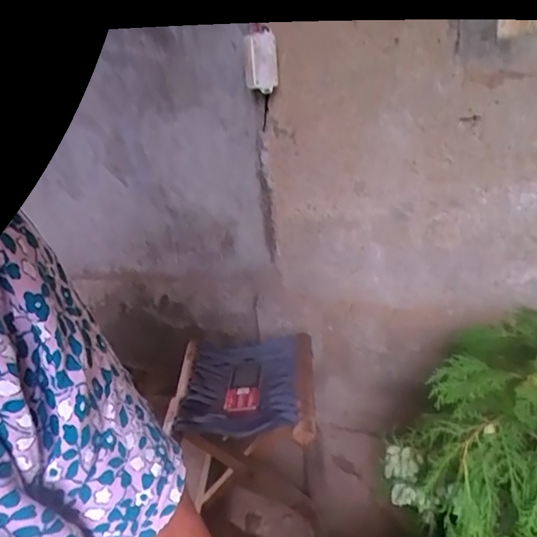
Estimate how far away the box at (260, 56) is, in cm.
90.2
